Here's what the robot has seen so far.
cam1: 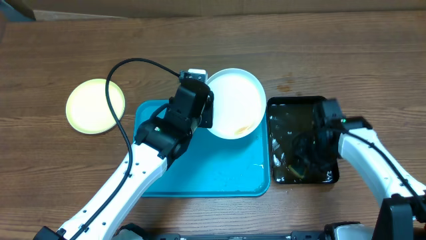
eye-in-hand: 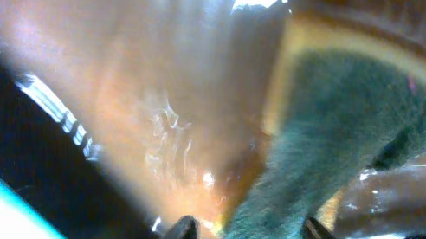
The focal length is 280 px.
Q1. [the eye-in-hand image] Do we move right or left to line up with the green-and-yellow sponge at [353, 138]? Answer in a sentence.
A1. The answer is right.

